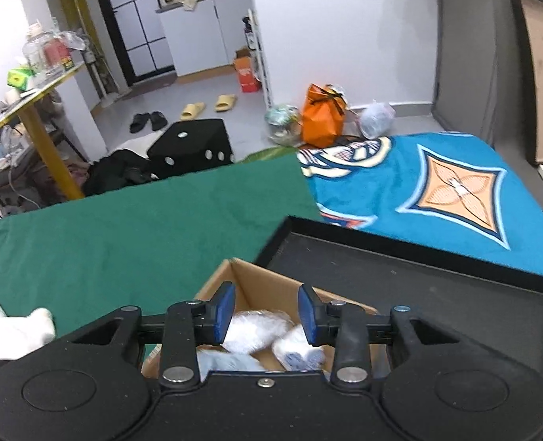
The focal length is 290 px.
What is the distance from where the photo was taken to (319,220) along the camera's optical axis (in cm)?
43.4

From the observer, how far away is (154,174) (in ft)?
3.913

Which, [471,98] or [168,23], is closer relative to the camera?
[471,98]

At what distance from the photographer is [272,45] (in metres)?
1.184

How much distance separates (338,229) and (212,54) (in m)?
2.409

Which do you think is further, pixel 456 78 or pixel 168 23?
pixel 168 23

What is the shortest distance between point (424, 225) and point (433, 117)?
54.80 inches

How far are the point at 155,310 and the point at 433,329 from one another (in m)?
0.375

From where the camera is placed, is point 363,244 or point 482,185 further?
point 482,185

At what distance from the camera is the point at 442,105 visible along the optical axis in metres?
1.327

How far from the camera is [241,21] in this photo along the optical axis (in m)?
2.018

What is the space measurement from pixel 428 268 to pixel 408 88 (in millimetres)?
1382

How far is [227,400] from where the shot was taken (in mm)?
49

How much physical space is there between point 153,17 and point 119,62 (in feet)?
2.032

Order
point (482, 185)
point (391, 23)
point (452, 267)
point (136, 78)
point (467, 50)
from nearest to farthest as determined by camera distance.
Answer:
point (452, 267) < point (482, 185) < point (467, 50) < point (391, 23) < point (136, 78)

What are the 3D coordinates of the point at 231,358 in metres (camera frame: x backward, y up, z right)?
(-0.241, -0.123, -0.035)

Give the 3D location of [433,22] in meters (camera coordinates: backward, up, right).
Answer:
(-1.074, 0.994, 0.822)

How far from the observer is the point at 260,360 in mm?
286

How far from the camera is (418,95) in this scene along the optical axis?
54.37 inches

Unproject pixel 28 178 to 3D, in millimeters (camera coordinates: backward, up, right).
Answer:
(-1052, 199, -1164)

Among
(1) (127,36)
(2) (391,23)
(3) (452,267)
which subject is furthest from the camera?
(1) (127,36)

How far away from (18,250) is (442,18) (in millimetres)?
1898

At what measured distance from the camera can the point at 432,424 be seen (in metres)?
0.037
